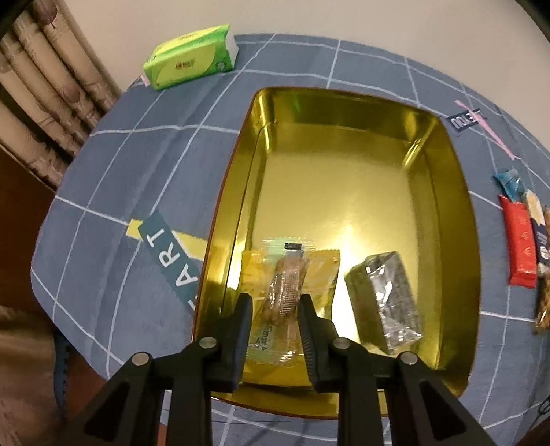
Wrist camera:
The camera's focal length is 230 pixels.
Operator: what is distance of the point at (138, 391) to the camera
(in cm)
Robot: 4.4 centimetres
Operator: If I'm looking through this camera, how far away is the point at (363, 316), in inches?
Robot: 5.5 inches
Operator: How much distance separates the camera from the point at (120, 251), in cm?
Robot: 18.0 centimetres
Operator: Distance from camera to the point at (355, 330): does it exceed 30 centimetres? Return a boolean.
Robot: False
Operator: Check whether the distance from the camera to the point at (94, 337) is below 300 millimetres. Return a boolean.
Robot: True
